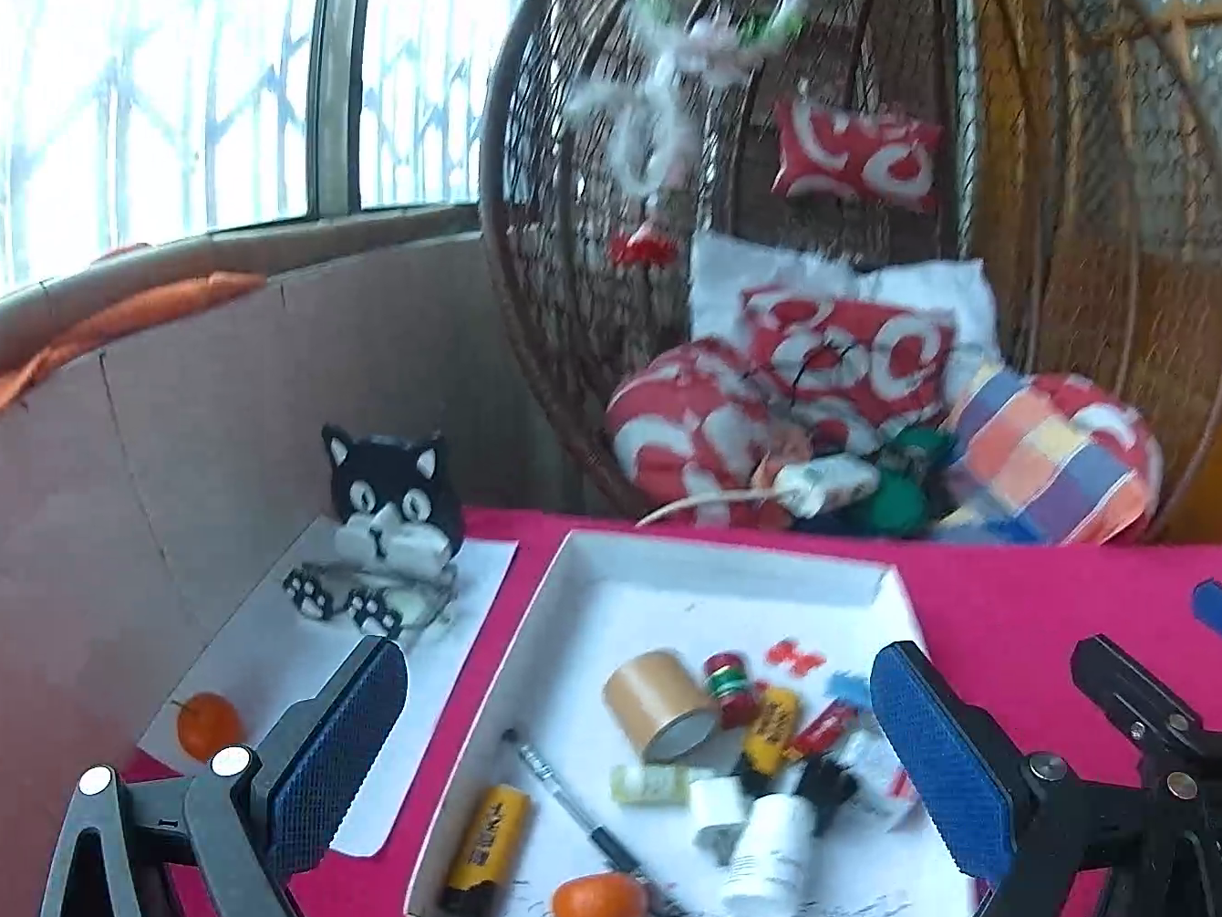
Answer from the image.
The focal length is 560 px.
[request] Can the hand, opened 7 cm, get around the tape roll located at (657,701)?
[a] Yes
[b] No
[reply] [a] Yes
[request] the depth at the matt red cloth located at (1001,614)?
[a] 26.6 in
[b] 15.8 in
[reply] [b] 15.8 in
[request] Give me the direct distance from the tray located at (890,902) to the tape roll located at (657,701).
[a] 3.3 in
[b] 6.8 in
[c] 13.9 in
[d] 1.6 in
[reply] [b] 6.8 in
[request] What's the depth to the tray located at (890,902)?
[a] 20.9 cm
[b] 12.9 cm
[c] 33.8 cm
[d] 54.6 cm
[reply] [a] 20.9 cm
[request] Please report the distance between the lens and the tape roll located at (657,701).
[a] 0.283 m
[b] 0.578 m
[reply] [a] 0.283 m
